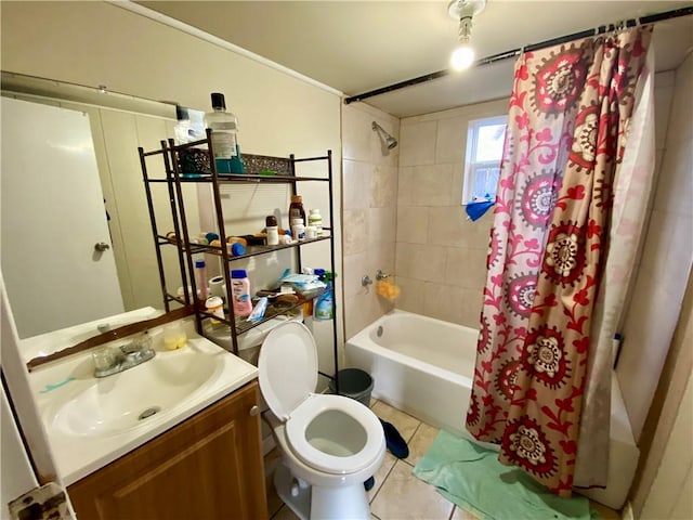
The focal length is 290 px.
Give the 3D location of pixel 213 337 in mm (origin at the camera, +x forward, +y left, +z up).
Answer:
(1242, 574, -335)

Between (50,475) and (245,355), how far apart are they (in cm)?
89

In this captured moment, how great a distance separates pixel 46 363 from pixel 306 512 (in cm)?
123

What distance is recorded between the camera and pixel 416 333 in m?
2.60

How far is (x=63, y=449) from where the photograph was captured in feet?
2.27

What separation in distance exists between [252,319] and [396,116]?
77.6 inches

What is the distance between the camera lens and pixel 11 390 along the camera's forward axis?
0.33 meters

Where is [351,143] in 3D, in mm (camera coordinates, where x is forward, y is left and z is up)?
(1937, -33, 786)

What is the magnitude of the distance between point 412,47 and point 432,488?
2.13 metres

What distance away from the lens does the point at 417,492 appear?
57.4 inches

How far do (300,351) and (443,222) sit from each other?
156cm

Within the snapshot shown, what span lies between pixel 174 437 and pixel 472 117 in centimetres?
242

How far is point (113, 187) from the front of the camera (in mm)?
1023

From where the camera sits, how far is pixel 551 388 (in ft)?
4.06

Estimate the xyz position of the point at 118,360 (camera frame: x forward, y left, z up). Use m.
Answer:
(1.04, 0.83, -0.36)

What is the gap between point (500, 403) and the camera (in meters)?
1.48

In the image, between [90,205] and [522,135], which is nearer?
[90,205]

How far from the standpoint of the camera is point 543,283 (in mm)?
1197

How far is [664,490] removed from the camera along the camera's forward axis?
1.01 meters

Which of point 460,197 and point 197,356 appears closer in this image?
point 197,356

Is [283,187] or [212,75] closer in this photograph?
[212,75]

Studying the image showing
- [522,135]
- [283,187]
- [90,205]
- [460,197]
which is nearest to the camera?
[90,205]

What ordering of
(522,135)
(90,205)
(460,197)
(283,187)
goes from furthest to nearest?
(460,197) → (283,187) → (522,135) → (90,205)
